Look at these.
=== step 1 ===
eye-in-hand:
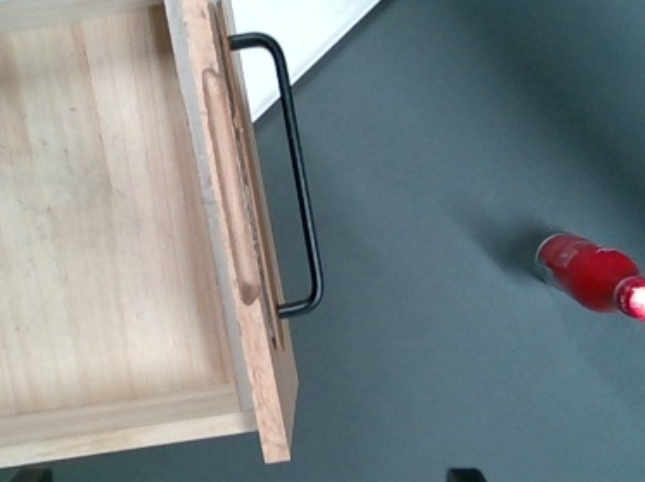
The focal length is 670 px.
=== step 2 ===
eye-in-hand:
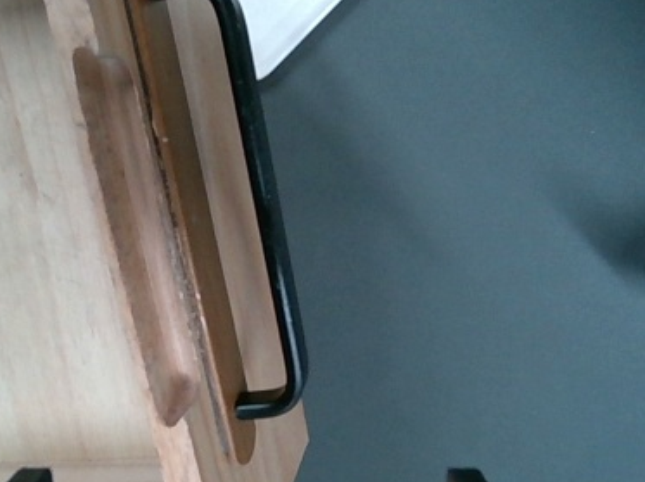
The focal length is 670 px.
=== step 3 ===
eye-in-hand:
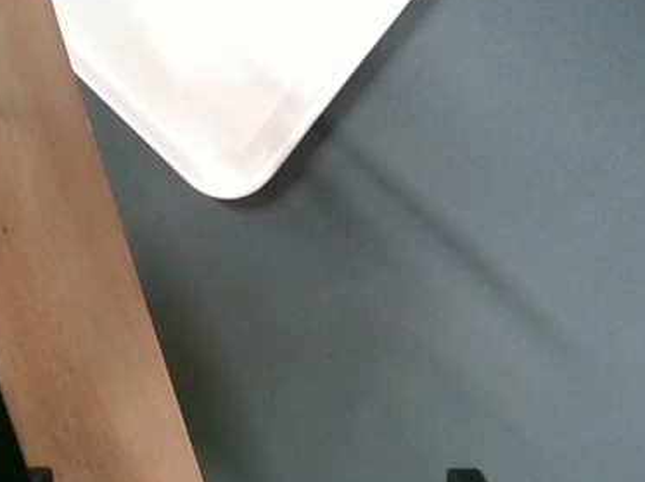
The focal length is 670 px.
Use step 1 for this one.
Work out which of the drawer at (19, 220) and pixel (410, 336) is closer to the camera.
drawer at (19, 220)
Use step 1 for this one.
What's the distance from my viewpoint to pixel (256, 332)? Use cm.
35.9
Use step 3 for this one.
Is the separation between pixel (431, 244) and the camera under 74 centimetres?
yep
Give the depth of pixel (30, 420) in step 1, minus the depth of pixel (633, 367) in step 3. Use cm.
12.4
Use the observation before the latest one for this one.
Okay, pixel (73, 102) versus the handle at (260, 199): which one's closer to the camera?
pixel (73, 102)
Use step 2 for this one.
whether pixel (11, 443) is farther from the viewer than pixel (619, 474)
nope
